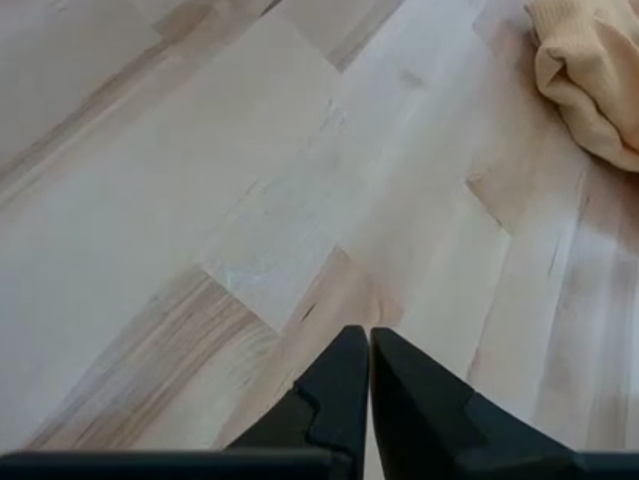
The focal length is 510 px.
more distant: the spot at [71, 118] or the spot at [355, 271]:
The spot at [355, 271]
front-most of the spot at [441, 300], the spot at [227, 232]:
The spot at [227, 232]
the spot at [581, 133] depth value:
0.35 m
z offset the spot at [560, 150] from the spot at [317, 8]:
0.09 m
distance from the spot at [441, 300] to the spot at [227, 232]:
0.11 m
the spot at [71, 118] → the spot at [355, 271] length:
0.12 m
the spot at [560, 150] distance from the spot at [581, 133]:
0.03 m
